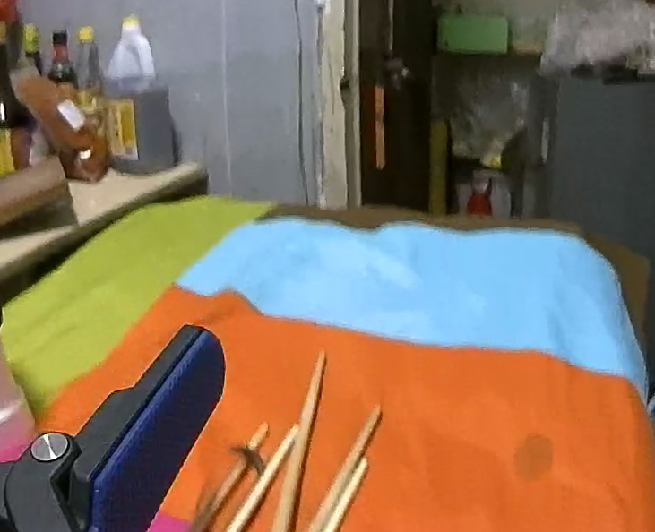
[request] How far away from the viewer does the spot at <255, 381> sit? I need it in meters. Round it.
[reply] 0.35 meters, roughly.
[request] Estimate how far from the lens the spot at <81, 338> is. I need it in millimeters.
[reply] 400 millimeters from the camera.
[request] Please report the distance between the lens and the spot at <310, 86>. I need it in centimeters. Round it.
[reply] The camera is 81 centimeters from the spot at <310, 86>.
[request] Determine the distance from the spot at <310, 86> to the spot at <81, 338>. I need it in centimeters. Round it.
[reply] roughly 55 centimeters
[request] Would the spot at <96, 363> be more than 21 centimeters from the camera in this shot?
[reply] yes
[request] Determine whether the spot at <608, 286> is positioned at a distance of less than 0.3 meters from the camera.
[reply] no
